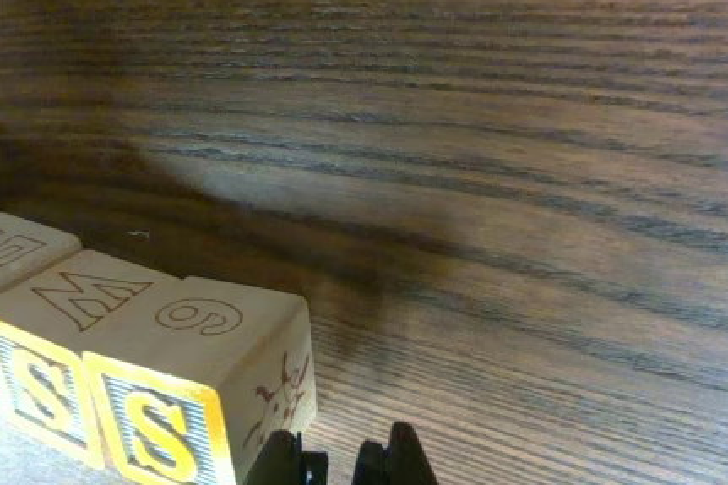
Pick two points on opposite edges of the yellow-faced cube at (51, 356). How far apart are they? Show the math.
True span ≈ 4.0 cm
Edges: (22, 428), (94, 252)
Apparent span = √((94 − 22)² + (428 − 252)²) = 190 px
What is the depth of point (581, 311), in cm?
8.3
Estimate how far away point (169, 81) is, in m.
0.100
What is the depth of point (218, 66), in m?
0.094
